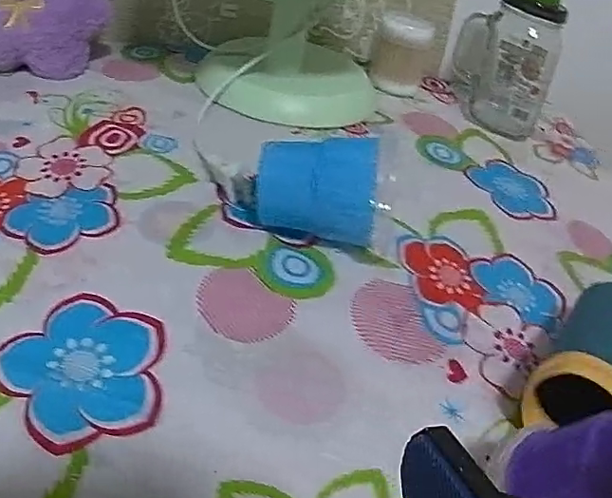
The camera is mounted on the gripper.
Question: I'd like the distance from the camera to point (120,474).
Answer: 222 millimeters

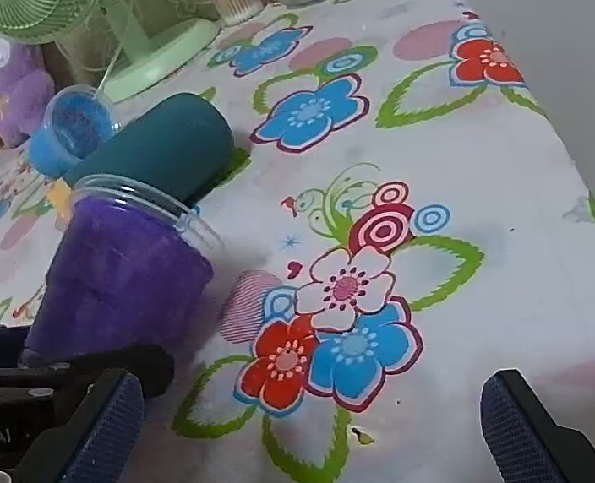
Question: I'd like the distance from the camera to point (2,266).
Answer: 392 millimeters

